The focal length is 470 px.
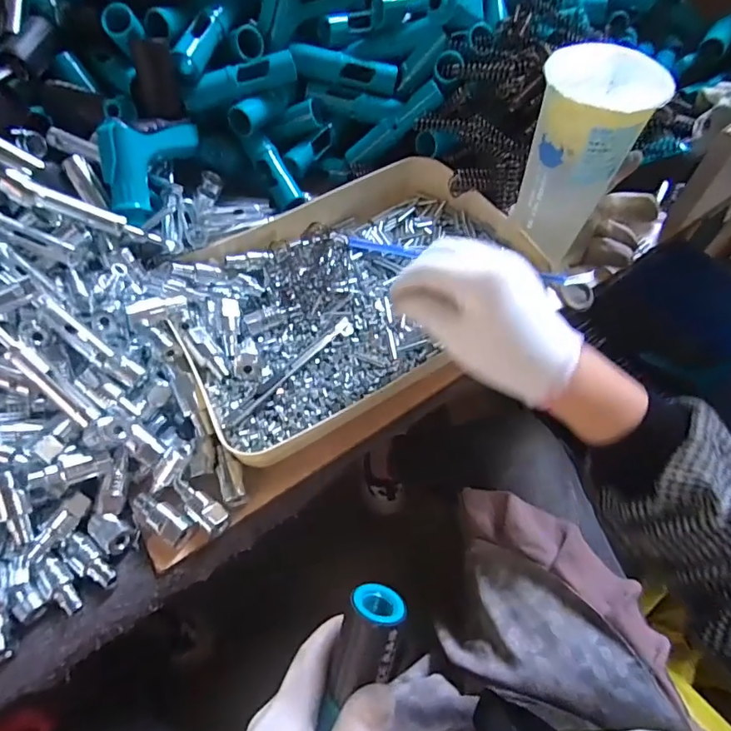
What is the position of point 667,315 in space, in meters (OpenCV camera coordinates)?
(0.503, -0.083, 0.788)

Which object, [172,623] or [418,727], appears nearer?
[418,727]

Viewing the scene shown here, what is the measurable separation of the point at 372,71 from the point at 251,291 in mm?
285

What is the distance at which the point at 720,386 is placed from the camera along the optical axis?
73.1 cm

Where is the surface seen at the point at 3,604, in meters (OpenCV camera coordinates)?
(-0.249, 0.164, 0.326)

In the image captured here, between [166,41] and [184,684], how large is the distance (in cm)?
89.3

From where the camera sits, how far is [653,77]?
1.112 feet

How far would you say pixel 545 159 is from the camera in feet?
1.237

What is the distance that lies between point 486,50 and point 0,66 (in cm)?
47.6

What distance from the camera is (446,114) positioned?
499 millimetres

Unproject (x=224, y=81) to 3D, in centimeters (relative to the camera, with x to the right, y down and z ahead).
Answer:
(-14.2, -28.6, 47.6)

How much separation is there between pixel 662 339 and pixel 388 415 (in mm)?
638

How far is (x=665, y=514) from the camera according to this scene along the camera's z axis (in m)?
0.287

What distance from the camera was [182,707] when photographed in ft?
2.483

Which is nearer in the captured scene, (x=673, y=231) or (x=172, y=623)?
(x=673, y=231)

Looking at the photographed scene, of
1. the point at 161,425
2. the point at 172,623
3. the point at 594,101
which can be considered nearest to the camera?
the point at 594,101

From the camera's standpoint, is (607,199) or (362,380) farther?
(607,199)

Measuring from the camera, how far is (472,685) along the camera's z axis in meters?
0.454

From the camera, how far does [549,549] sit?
0.470 meters

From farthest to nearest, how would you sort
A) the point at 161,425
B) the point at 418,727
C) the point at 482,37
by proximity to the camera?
the point at 482,37
the point at 418,727
the point at 161,425

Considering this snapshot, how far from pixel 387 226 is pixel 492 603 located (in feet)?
1.349

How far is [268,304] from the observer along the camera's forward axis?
45.4 centimetres

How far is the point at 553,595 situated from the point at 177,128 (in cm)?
58.7
